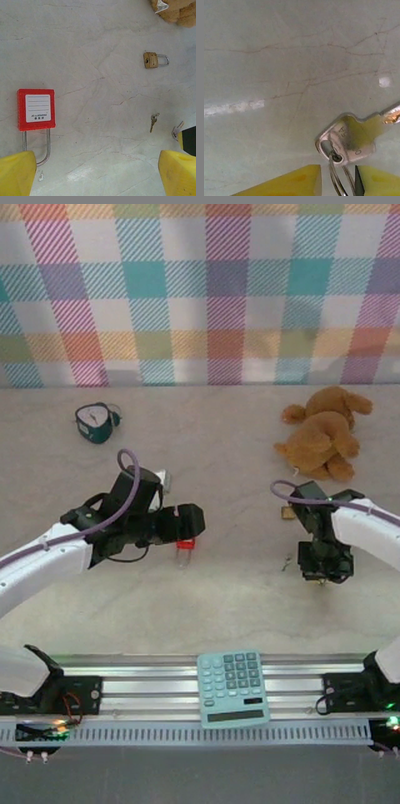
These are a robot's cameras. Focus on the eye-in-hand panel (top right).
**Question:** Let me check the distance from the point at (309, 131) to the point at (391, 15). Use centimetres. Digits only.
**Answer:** 5.5

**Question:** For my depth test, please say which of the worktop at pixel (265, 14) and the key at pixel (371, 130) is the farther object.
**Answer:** key

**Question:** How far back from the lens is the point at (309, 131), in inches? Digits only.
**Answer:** 3.9

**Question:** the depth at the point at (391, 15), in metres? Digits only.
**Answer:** 0.076

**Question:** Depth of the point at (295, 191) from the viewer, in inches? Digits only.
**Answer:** 2.8

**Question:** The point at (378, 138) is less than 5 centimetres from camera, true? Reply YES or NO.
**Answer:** NO

